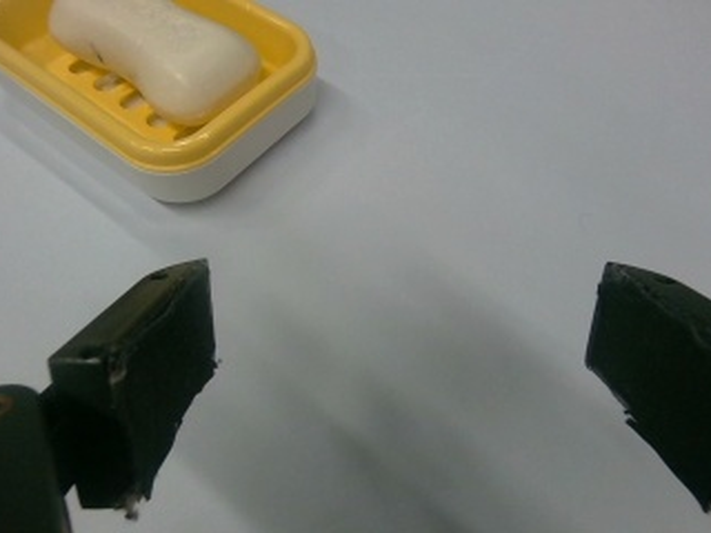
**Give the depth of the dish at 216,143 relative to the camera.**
About 175 millimetres from the camera.

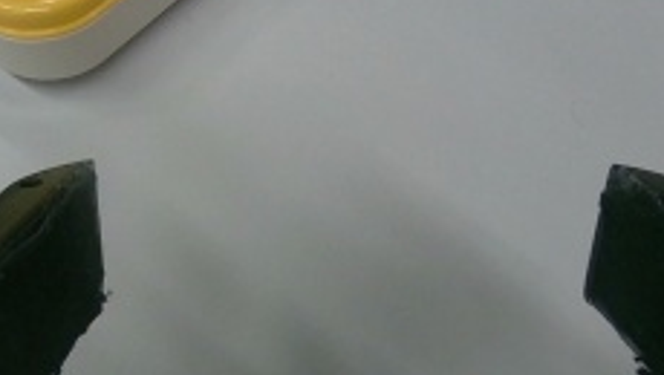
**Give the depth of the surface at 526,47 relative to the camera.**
About 229 millimetres from the camera.

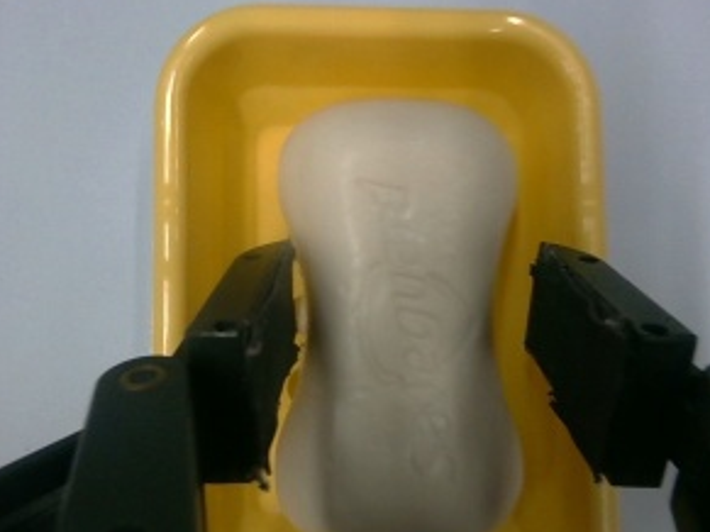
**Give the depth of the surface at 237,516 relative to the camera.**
About 101 millimetres from the camera.

